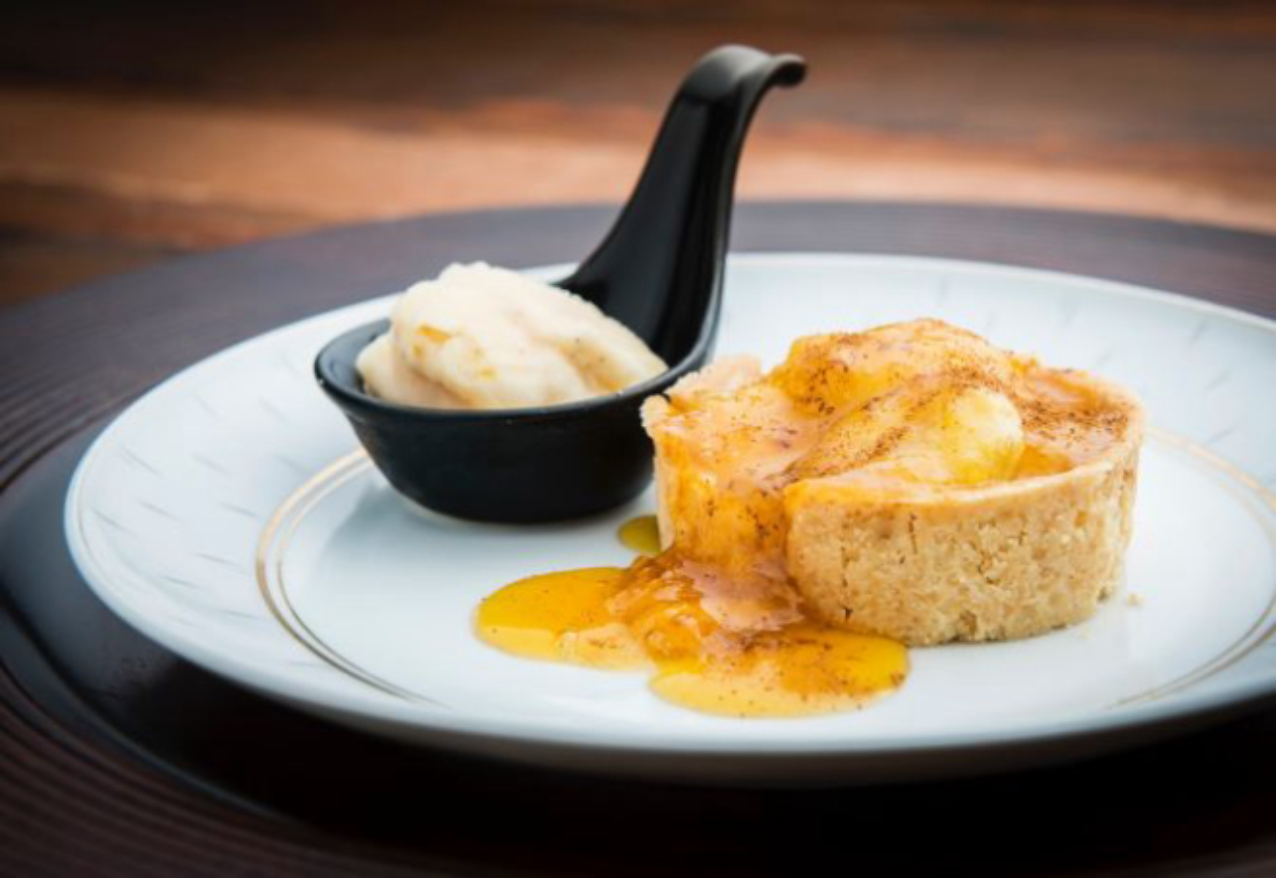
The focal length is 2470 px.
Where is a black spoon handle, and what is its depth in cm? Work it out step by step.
Location: (684, 205)
Endpoints: (638, 332), (746, 47)
Apparent size = sqrt((746 - 638)^2 + (332 - 47)^2) = 305 px
Actual size ≈ 6.2 cm
Depth = focal length * actual size / apparent size = 2470 * 6.2 / 305 = 50.2 cm
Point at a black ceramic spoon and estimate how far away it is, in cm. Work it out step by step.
Location: (628, 290)
Endpoints: (443, 510), (802, 62)
Apparent size = sqrt((802 - 443)^2 + (510 - 62)^2) = 574 px
Actual size ≈ 11.0 cm
Depth = focal length * actual size / apparent size = 2470 * 11.0 / 574 = 47.3 cm
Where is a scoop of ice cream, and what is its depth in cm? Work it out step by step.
Location: (500, 344)
Endpoints: (369, 344), (666, 367)
Apparent size = sqrt((666 - 369)^2 + (367 - 344)^2) = 298 px
Actual size ≈ 5.5 cm
Depth = focal length * actual size / apparent size = 2470 * 5.5 / 298 = 45.6 cm
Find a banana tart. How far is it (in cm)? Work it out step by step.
Location: (902, 483)
Endpoints: (659, 464), (1130, 502)
Apparent size = sqrt((1130 - 659)^2 + (502 - 464)^2) = 473 px
Actual size ≈ 8.0 cm
Depth = focal length * actual size / apparent size = 2470 * 8.0 / 473 = 41.8 cm
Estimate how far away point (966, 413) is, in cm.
41.3
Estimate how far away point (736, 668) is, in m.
0.396
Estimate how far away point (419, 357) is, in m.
0.450
